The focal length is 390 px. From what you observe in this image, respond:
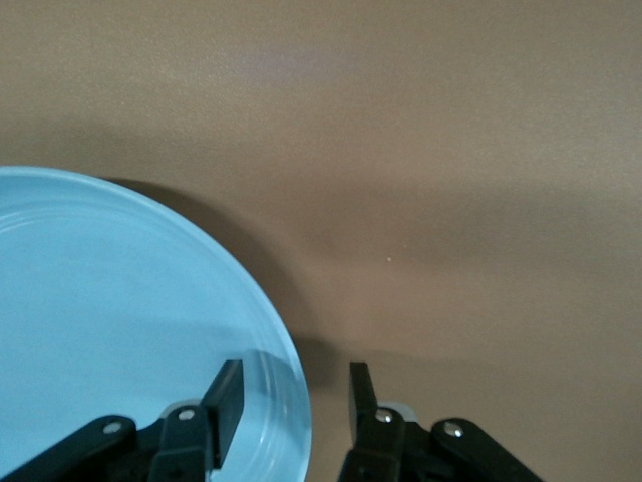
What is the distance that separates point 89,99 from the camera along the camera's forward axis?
148mm

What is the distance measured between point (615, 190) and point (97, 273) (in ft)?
0.685

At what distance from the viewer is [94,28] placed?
0.143m

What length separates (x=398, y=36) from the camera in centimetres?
14.0

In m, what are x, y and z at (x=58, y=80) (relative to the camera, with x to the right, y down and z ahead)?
(-0.101, -0.062, 0.147)

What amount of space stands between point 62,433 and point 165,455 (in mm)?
122

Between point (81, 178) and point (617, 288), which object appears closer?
point (81, 178)

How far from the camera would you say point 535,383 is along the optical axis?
0.169 meters

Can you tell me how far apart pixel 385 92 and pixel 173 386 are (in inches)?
5.89

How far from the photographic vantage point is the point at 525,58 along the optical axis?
140 mm

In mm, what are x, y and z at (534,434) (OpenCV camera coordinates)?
(96, 87, 175)

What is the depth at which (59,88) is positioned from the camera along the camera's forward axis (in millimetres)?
148

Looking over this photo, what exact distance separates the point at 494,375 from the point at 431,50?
0.136 metres

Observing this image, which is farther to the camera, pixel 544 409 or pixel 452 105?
pixel 544 409

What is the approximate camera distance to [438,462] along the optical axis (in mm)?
103

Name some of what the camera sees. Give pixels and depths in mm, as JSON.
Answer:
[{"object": "blue plate", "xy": [111, 321], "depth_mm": 163}]

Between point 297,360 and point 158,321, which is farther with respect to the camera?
point 158,321

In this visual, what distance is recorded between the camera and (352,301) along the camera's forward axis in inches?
6.43
